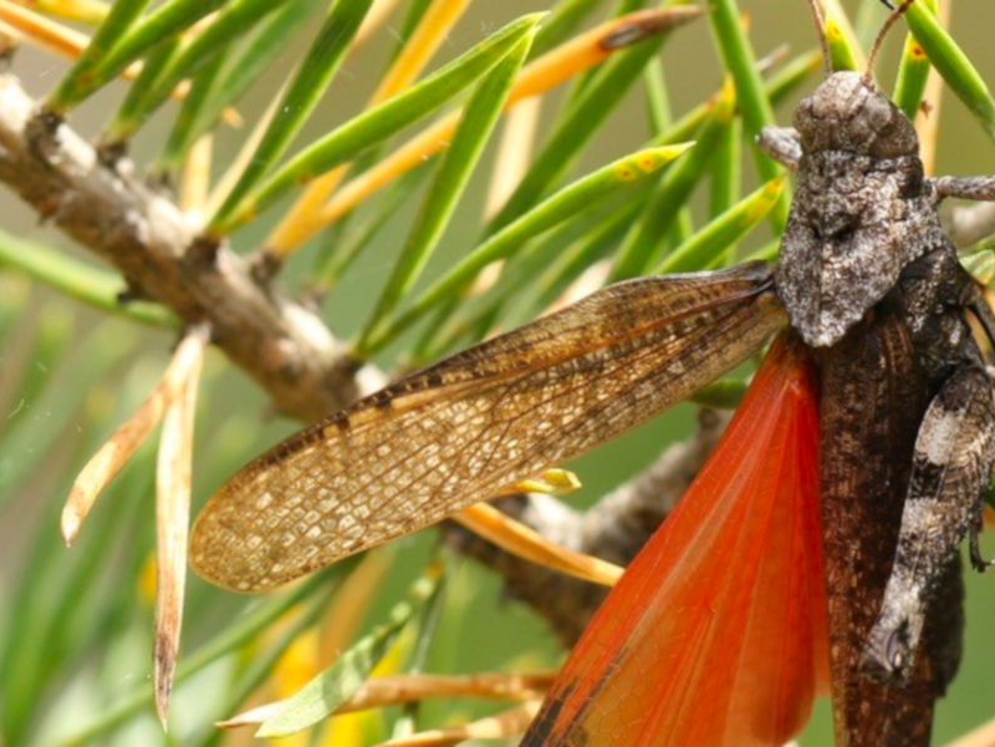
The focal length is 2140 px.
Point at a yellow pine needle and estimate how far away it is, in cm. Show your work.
Location: (173, 526)
Opposite edges: (159, 727), (198, 325)
Apparent size = sqrt((198 - 159)^2 + (727 - 325)^2) = 404 px
Actual size ≈ 1.6 cm
Distance from the camera = focal length * actual size / apparent size = 2140 * 1.6 / 404 = 8.5 cm
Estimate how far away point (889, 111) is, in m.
0.09
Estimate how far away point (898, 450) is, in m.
0.09
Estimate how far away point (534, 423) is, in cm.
8.5
